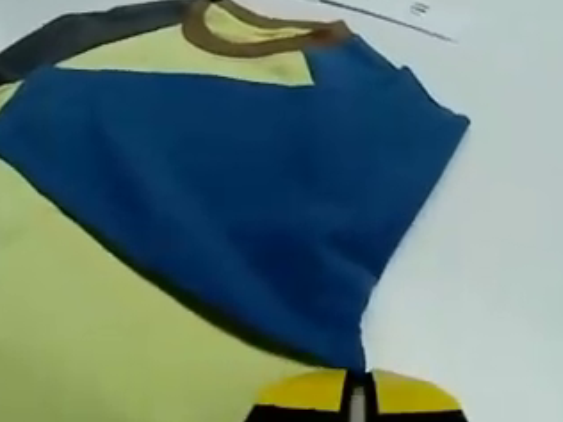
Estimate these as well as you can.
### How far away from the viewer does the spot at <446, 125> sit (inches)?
7.1 inches

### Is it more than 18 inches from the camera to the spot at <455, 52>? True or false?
false

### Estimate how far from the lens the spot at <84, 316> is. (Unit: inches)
5.6 inches

